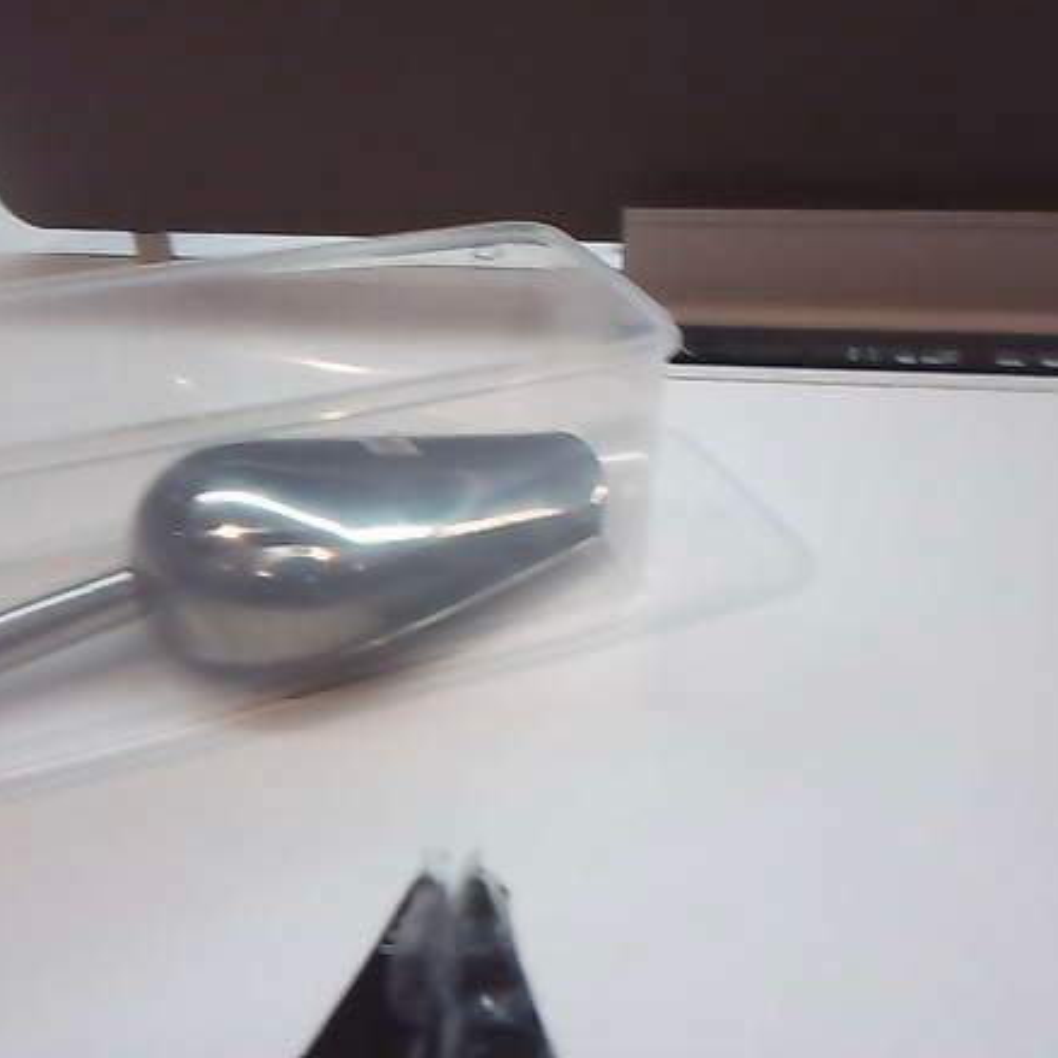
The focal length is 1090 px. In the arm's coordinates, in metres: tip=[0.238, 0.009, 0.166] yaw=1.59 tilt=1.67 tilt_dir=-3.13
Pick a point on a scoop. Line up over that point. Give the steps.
Scoop: at (365, 538)
Where the gripper would land: below the picture
Gap right in the picture ≈ -0.063 m
Gap up in the picture ≈ 0.238 m
Picture right, in the arm's axes = (cos(yaw), sin(yaw)) = (cos(1.59), sin(1.59)) = (-0.019, 1.000)
Picture up, in the arm's axes = (-sin(yaw), cos(yaw)) = (-1.000, -0.019)
Move = gap right * picture right + gap up * picture up = -0.063 * (-0.019, 1.000) + 0.238 * (-1.000, -0.019) = (-0.237, -0.068) m
Goal = tip + move = (0.238, 0.009) + (-0.237, -0.068) = (0.001, -0.059) m
Distance to move = sqrt((-0.237)^2 + (-0.068)^2) = 0.247 m
Lined up before the move (within 0.02 m)? 0.247 >= 0.02, so no
